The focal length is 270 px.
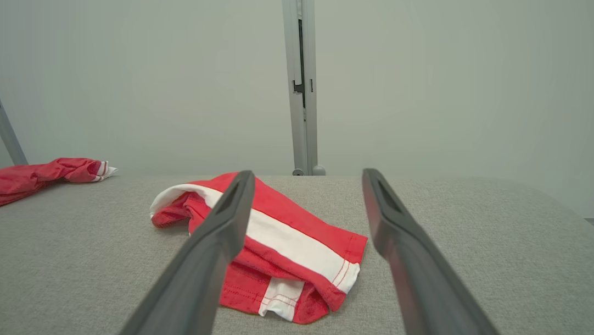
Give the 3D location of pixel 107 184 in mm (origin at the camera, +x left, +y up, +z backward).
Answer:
(367, -33, -523)

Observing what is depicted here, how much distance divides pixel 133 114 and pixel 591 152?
1.302 m

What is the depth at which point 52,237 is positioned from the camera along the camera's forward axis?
1.197 ft

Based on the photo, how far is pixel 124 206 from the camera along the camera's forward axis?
428 millimetres

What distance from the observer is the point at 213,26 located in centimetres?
68.5

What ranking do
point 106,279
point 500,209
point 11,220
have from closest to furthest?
point 106,279
point 500,209
point 11,220

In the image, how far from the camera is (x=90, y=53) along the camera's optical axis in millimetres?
749

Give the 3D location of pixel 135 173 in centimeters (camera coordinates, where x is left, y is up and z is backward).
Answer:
(53.7, -1.8, -90.1)

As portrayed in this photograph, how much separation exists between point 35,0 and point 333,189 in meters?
0.964

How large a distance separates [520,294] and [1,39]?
1313 mm

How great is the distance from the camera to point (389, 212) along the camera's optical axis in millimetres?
84

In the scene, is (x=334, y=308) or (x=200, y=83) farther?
(x=200, y=83)

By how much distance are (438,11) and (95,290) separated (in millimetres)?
806

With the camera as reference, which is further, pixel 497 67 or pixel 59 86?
pixel 59 86

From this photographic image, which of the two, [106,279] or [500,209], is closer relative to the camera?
[106,279]

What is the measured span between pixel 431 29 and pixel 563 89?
0.365 meters

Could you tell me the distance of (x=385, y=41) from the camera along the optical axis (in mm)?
657

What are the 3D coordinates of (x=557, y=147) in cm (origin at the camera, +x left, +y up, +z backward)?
(-69.9, 5.4, -70.0)

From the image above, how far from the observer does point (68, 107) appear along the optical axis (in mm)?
831

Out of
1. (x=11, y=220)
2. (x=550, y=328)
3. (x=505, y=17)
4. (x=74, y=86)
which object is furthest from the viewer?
(x=74, y=86)

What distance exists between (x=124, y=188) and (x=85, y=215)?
91 mm

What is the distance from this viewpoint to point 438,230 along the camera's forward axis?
340 mm

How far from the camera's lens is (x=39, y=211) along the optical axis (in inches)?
17.05
